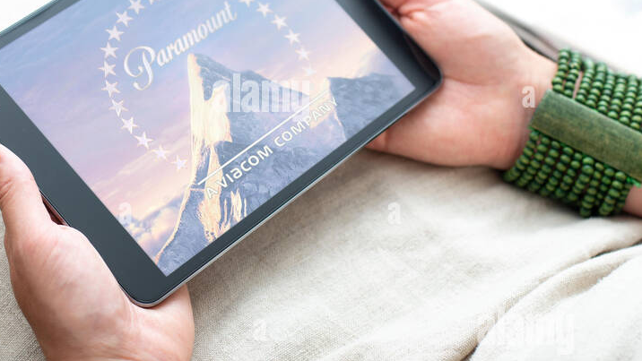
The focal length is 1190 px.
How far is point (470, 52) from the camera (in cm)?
60.1
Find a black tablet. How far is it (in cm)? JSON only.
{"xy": [194, 86], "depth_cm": 55.0}
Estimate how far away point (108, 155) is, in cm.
53.1
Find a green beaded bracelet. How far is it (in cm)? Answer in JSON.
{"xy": [592, 136], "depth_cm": 57.8}
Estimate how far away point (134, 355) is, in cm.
50.3
